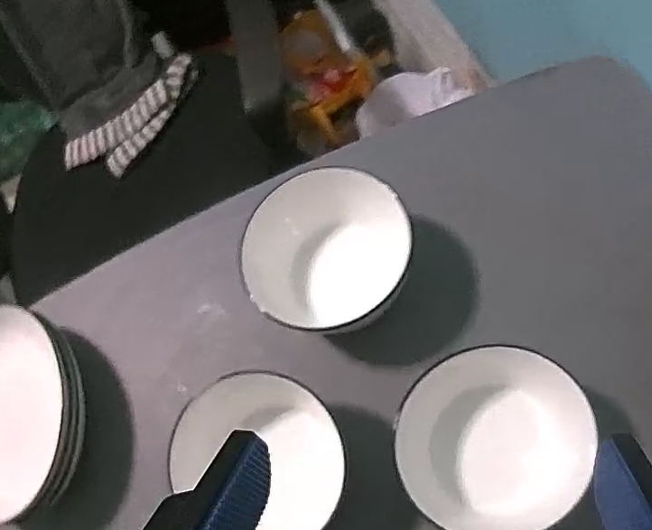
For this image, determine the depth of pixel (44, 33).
724 mm
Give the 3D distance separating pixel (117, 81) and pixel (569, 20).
665 mm
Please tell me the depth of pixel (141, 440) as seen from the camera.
393 mm
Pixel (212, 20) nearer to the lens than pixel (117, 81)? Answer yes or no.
no
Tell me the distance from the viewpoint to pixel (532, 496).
302 mm
